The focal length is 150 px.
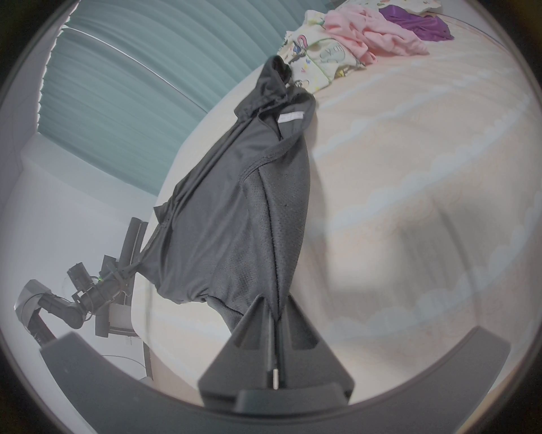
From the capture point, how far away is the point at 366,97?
0.122m

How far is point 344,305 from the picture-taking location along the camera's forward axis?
80 millimetres

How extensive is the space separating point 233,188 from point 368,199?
6.15 inches

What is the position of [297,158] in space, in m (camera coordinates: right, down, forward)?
(0.023, -0.052, 0.121)

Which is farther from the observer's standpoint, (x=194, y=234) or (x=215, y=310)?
(x=194, y=234)

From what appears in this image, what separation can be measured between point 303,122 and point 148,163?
2.287 metres

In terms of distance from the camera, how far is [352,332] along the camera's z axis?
2.74 inches

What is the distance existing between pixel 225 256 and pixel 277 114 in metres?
0.205

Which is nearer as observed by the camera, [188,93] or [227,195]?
[227,195]

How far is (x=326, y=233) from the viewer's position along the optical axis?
0.349ft

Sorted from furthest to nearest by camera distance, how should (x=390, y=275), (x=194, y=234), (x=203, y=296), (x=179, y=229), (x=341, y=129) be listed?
(x=179, y=229), (x=194, y=234), (x=203, y=296), (x=341, y=129), (x=390, y=275)

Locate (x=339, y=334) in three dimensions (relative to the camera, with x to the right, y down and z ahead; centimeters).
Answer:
(4.5, 7.5, 7.4)

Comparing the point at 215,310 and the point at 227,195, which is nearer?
the point at 215,310

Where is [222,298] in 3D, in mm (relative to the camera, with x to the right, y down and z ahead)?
(-47, 78, 128)

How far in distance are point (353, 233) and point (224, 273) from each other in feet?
0.390

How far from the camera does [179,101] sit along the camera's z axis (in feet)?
3.418

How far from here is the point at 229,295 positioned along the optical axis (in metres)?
0.123

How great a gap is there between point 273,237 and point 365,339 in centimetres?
8.9

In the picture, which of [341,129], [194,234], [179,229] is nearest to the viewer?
[341,129]

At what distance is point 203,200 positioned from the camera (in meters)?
0.249

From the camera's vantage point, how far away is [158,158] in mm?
1549

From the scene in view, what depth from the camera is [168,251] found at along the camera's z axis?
0.289m

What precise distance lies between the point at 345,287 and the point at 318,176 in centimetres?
9.5
